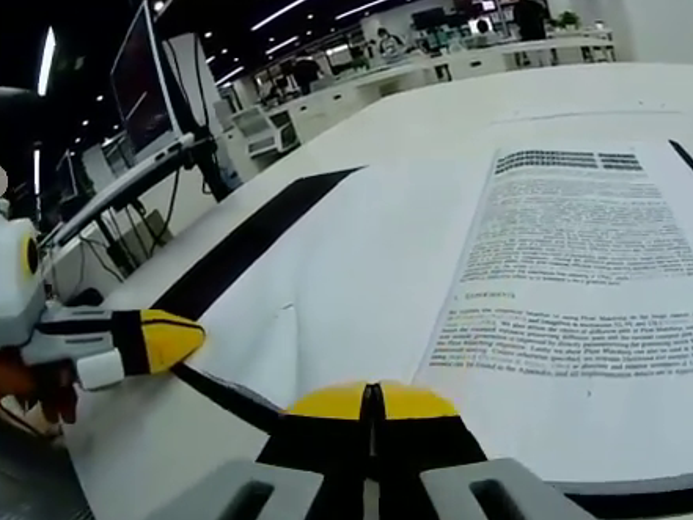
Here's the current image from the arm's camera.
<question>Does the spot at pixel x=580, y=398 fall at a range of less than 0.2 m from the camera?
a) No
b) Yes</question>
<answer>b)</answer>
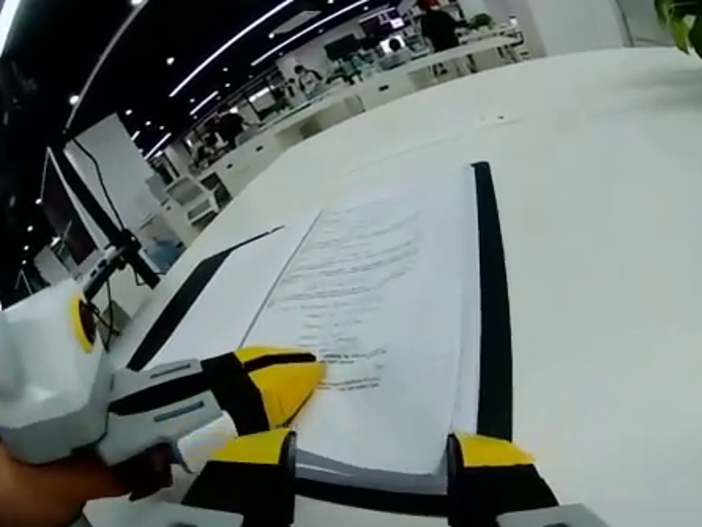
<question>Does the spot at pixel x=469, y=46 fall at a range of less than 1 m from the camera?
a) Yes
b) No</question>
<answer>b)</answer>
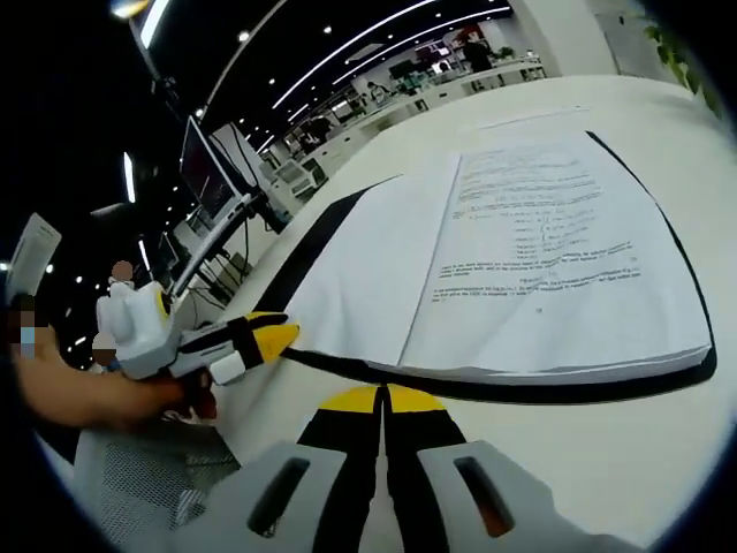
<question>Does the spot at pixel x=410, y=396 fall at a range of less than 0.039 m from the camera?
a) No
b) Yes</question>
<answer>a)</answer>
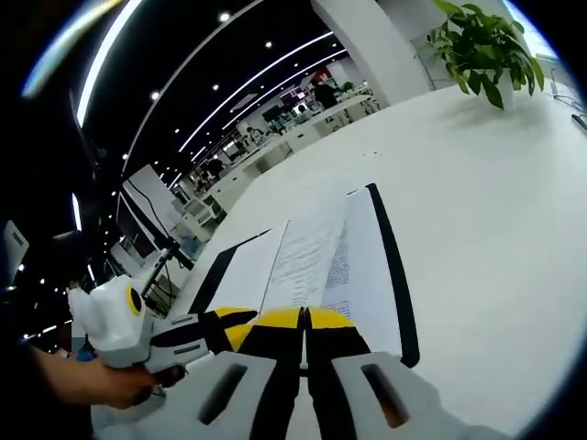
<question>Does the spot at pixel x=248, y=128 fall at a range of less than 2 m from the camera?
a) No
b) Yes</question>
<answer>a)</answer>
